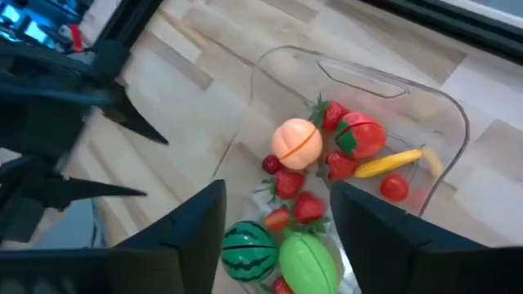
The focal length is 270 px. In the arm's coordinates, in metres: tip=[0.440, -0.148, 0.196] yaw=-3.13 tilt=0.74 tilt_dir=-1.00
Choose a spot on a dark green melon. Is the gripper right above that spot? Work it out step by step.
Dark green melon: at (249, 248)
Where the gripper would land: (351, 205)
Offset right in the image ≈ -0.089 m
Offset up in the image ≈ -0.042 m
Image right, in the arm's axes = (cos(yaw), sin(yaw)) = (cos(-3.13), sin(-3.13)) = (-1.000, -0.012)
Image up, in the arm's axes = (-sin(yaw), cos(yaw)) = (0.012, -1.000)
Move = offset right * image right + offset up * image up = -0.089 * (-1.000, -0.012) + (-0.042) * (0.012, -1.000) = (0.088, 0.043) m
Goal = tip + move = (0.440, -0.148) + (0.088, 0.043) = (0.528, -0.105) m
Length of the move = sqrt(0.088^2 + 0.043^2) = 0.098 m
Lined up (within 0.02 m)? 0.098 >= 0.02, so no
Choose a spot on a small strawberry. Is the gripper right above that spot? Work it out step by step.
Small strawberry: at (341, 163)
Where the gripper would land: (351, 205)
Offset right in the image ≈ -0.003 m
Offset up in the image ≈ 0.039 m
Image right, in the arm's axes = (cos(yaw), sin(yaw)) = (cos(-3.13), sin(-3.13)) = (-1.000, -0.012)
Image up, in the arm's axes = (-sin(yaw), cos(yaw)) = (0.012, -1.000)
Move = offset right * image right + offset up * image up = -0.003 * (-1.000, -0.012) + 0.039 * (0.012, -1.000) = (0.003, -0.039) m
Goal = tip + move = (0.440, -0.148) + (0.003, -0.039) = (0.443, -0.187) m
Length of the move = sqrt(0.003^2 + (-0.039)^2) = 0.039 m
Lined up (within 0.02 m)? 0.039 >= 0.02, so no
